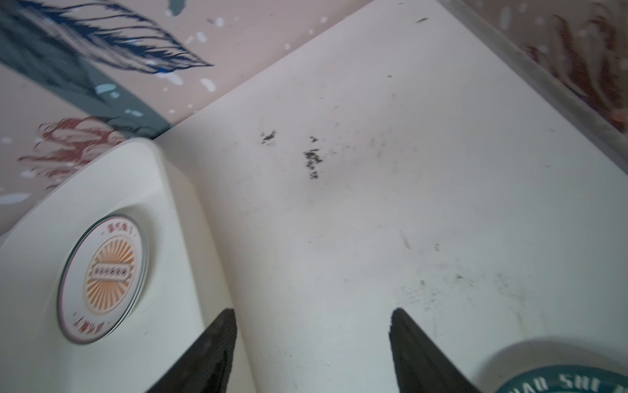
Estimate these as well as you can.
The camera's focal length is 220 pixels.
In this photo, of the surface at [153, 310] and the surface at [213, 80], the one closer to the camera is the surface at [153, 310].
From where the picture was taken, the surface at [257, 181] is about 342 mm away.
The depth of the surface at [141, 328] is 320 mm.
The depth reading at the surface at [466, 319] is 222 mm.
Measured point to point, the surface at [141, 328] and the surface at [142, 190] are 206 mm apart.
